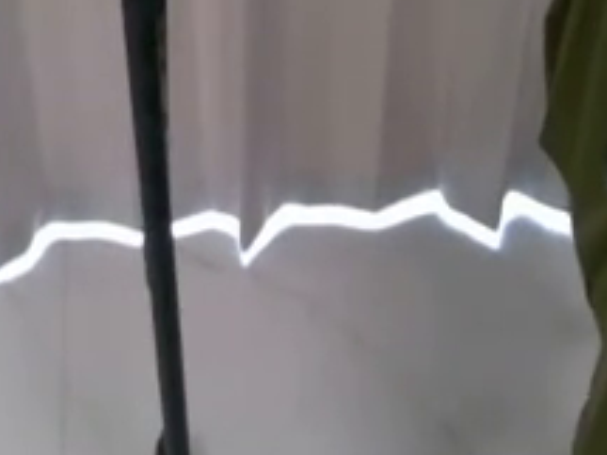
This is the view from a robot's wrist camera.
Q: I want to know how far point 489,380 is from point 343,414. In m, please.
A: 0.224m.
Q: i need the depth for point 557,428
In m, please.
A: 1.310m.
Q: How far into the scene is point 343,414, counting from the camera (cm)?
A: 131.5cm.
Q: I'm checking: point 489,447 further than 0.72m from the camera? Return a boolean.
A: True
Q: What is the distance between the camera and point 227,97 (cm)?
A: 144.5cm.
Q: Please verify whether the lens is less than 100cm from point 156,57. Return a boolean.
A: True
